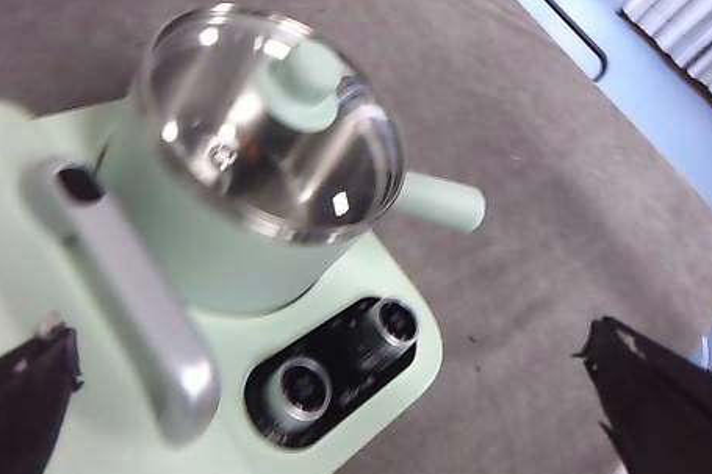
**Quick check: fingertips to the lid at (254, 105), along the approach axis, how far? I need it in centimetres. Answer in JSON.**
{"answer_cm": 25.6}

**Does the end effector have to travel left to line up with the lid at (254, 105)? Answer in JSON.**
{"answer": true}

